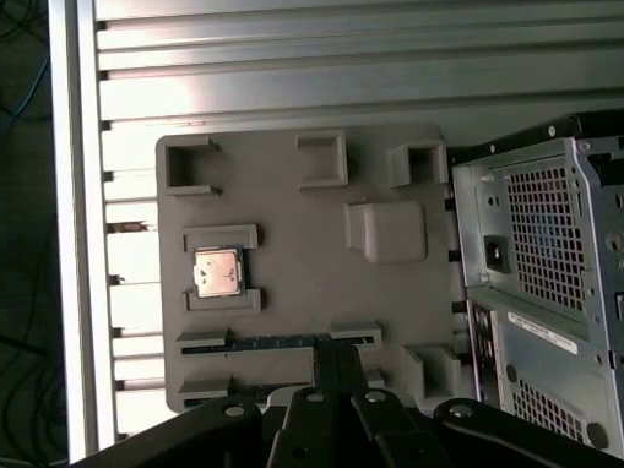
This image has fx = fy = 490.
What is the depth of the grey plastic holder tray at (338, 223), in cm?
37.5
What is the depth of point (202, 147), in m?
0.35
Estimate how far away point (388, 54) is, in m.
0.38
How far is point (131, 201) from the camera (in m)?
0.37
